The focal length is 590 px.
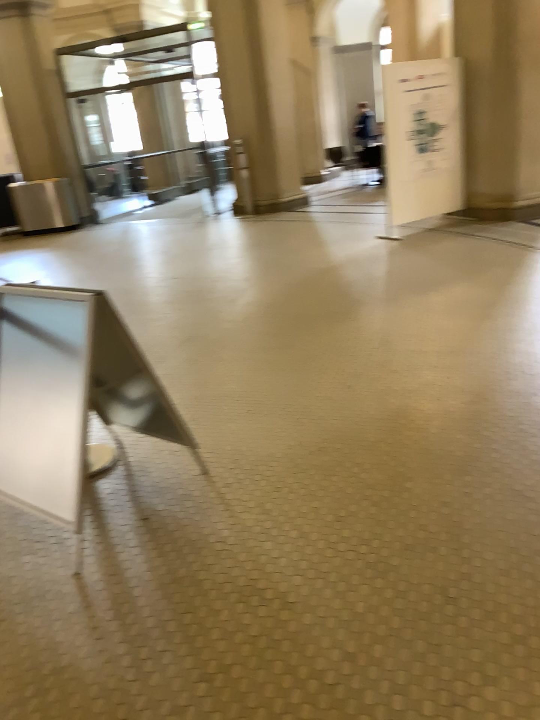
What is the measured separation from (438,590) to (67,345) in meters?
1.59

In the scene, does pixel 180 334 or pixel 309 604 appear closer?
pixel 309 604

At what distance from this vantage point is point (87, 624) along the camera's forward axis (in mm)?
2012

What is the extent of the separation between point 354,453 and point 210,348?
1814mm

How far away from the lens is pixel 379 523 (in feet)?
7.60

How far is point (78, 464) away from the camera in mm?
2246

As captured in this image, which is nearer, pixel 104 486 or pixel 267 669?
pixel 267 669

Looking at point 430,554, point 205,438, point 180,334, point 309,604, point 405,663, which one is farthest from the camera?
point 180,334

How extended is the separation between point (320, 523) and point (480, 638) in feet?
2.47

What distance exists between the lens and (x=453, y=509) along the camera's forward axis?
7.70ft

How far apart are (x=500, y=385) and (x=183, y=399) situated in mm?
1844

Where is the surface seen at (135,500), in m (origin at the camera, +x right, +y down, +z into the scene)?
(-0.61, 0.64, 2.65)

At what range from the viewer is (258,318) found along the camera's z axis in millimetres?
4891

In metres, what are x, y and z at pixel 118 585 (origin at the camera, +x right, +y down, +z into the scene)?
(-0.56, 0.83, 2.17)

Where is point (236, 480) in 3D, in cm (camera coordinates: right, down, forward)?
(-16, 56, 271)

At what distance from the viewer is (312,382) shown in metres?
3.61

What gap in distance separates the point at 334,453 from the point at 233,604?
1.01m

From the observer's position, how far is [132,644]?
191 centimetres

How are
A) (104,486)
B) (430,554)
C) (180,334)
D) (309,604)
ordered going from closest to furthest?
1. (309,604)
2. (430,554)
3. (104,486)
4. (180,334)

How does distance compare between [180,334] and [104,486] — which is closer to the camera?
[104,486]

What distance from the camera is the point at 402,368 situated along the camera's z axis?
3.65m

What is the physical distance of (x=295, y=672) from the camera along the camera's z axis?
1.73 meters

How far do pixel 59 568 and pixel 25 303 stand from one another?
1.05 metres
